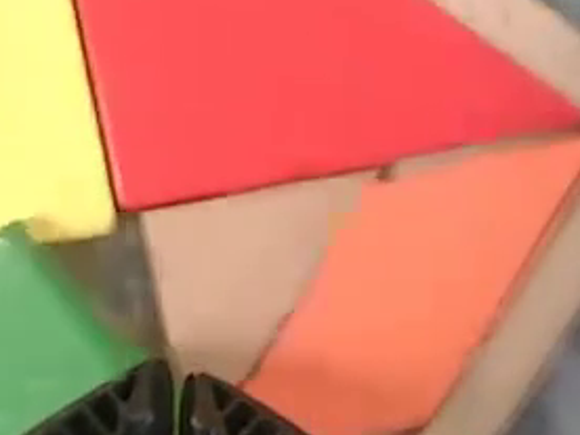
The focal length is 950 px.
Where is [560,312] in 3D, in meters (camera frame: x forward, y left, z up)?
(0.142, -0.039, -0.014)

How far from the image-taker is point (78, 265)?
0.447ft

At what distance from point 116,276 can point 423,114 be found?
5.0 centimetres

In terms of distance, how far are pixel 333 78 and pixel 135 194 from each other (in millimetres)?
32

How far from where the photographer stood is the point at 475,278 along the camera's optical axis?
5.48 inches

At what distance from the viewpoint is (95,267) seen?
0.137 m

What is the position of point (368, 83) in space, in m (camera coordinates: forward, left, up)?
(0.137, -0.011, 0.019)

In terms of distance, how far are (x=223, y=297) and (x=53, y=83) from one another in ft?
0.124

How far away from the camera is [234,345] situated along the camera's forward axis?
13.3cm

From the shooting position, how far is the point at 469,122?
13.9cm

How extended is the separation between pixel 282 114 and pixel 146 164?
2.1 centimetres

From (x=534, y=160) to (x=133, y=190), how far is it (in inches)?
2.28

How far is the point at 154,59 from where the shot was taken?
0.433ft

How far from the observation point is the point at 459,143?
0.139 m

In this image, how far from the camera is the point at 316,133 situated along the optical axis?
135mm

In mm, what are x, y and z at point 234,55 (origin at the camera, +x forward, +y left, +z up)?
(134, 8, 23)

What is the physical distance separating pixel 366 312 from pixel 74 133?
48 millimetres

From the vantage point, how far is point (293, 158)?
0.135 metres
